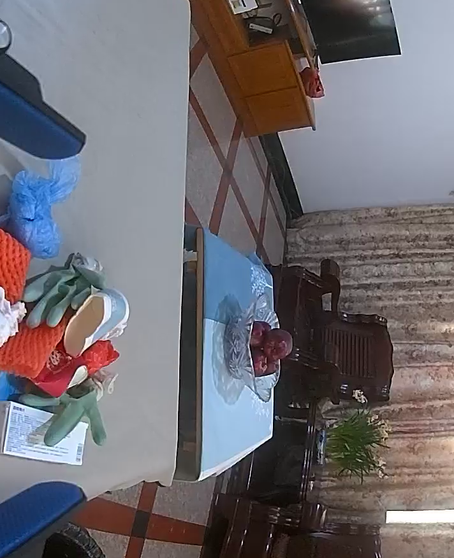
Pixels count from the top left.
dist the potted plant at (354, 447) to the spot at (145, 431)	194 centimetres
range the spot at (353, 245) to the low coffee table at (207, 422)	342 centimetres
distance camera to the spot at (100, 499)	113 centimetres
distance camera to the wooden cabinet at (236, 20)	245 centimetres
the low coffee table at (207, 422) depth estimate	83 centimetres
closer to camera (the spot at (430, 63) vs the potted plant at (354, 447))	The potted plant at (354, 447)
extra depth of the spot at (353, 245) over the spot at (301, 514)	203 centimetres
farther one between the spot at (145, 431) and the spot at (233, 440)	The spot at (233, 440)
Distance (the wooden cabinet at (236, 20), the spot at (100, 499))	302 centimetres
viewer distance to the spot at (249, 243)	297 centimetres
